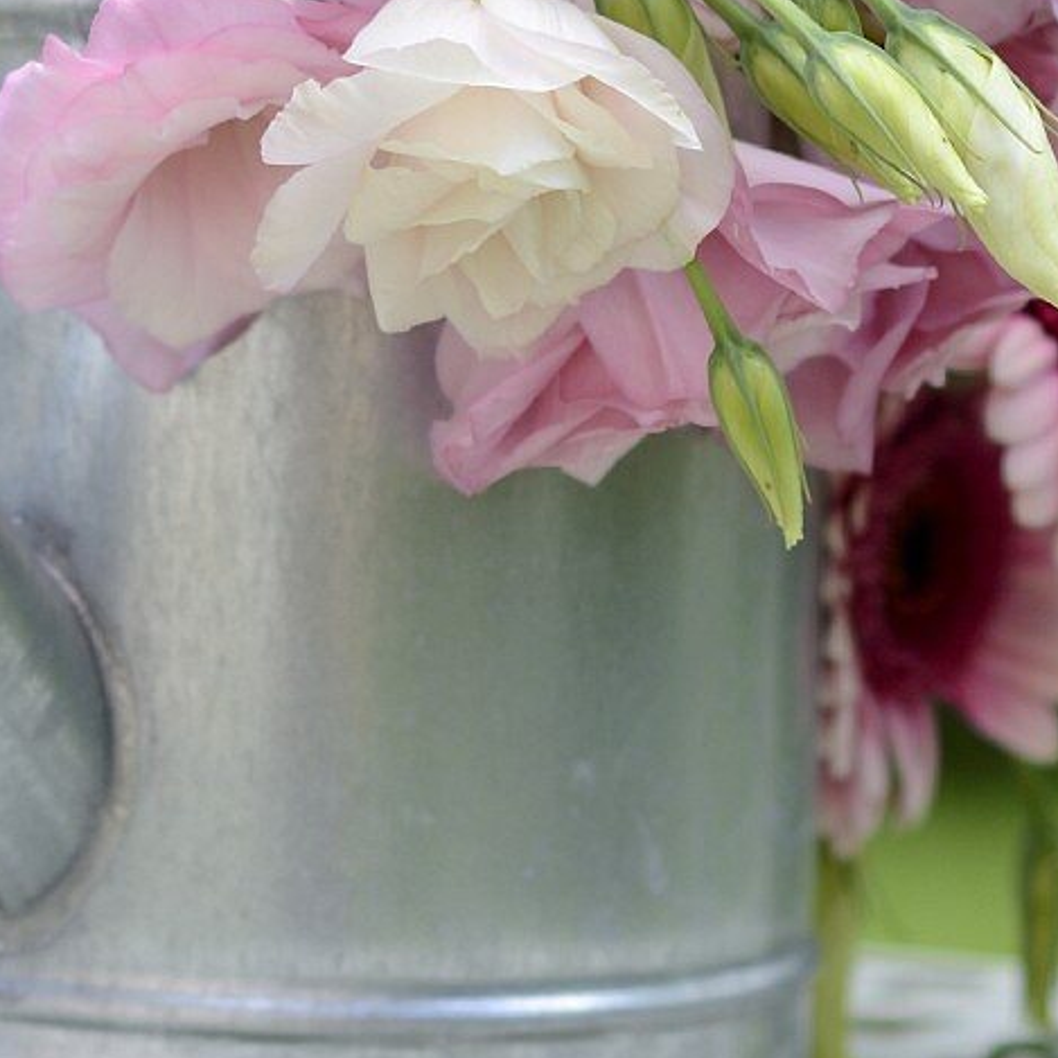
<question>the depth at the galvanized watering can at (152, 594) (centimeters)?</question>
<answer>The galvanized watering can at (152, 594) sits about 64.5 cm away.</answer>
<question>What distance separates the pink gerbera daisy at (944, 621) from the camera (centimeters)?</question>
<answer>It's about 73.4 cm away.</answer>
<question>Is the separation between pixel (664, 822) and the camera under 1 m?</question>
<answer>yes</answer>
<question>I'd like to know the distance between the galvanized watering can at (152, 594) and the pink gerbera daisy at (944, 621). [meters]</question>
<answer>0.144 m or so.</answer>
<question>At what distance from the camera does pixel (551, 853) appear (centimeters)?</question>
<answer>About 64.9 cm from the camera.</answer>
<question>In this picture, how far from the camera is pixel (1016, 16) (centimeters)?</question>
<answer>The depth is 62.3 cm.</answer>
